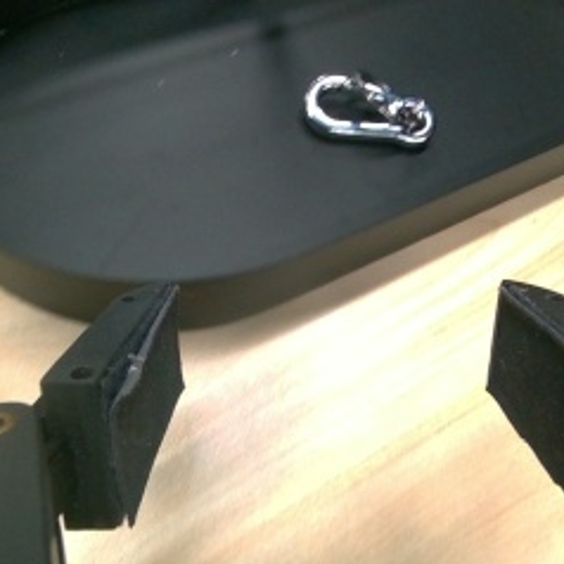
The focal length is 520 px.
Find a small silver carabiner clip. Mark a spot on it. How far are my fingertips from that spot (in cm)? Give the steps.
Where the fingertips would meet: pixel (330, 318), depth ≈ 11.4 cm
Small silver carabiner clip: pixel (404, 129), depth ≈ 18.9 cm
Forward = object depth − fingertip depth = 18.9 − 11.4 = 7.5 cm
Right of the fingertips ≈ 3.3 cm
Down from the fingertips ≈ -6.5 cm
Total distance = √(forward² + right² + down²) = √(7.5² + 3.3² + (-6.5)²) = 10.5 cm
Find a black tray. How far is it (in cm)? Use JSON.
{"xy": [95, 136], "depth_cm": 17.1}
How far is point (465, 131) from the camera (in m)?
0.199
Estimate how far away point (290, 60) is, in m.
0.203
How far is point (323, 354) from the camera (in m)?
0.146
